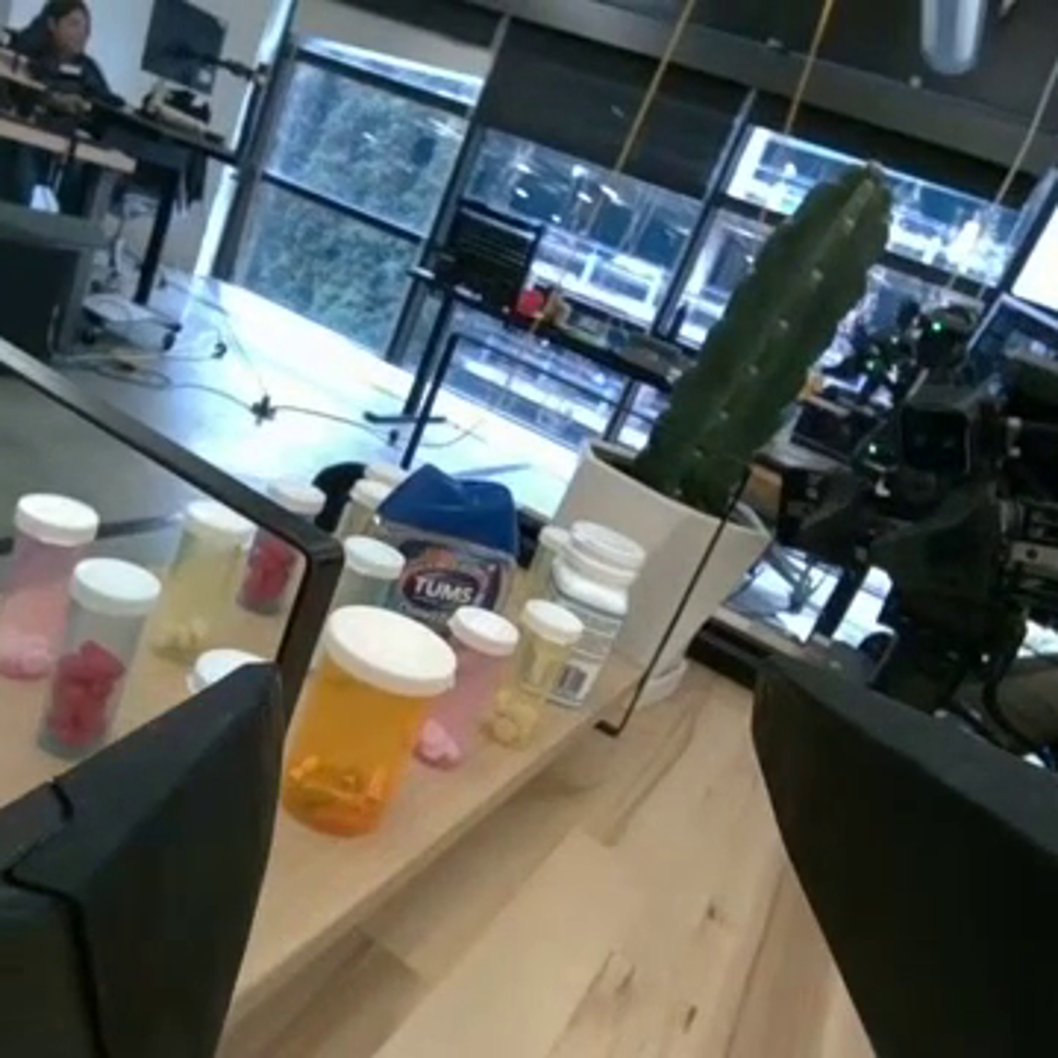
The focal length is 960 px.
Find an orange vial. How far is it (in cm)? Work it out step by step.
Position in the image: (386, 665)
Edge pixels: (334, 832), (401, 616)
Size in the image = √((401 - 334)² + (832 - 616)²) = 226 px
Physical size ≈ 7.6 cm
Distance from the camera = focal length · physical size / size in the image = 960 · 7.6 / 226 = 32.3 cm
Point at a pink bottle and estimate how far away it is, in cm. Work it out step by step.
Position in the image: (54, 524)
Edge pixels: (9, 673), (63, 497)
Size in the image = √((63 - 9)² + (673 - 497)²) = 184 px
Physical size ≈ 6.5 cm
Distance from the camera = focal length · physical size / size in the image = 960 · 6.5 / 184 = 33.9 cm
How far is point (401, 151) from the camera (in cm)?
484.4
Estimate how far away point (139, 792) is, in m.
0.072
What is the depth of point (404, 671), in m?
0.300
